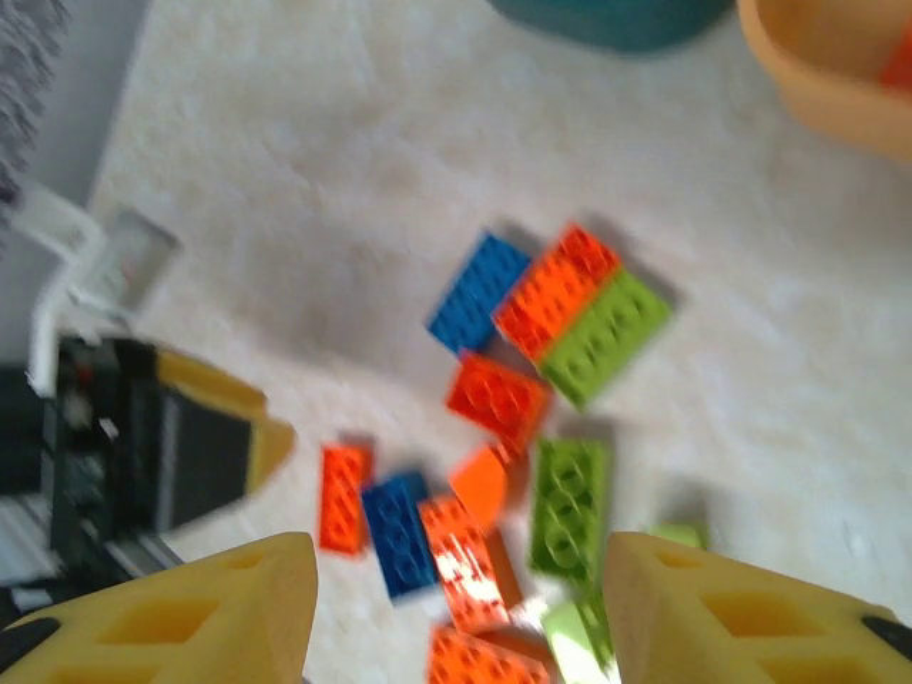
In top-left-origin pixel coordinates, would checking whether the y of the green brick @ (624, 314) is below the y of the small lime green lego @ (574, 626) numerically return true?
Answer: Yes
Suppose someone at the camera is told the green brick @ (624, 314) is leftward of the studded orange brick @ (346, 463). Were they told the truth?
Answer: No
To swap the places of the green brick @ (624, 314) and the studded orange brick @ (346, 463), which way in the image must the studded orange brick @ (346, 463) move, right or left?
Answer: Right
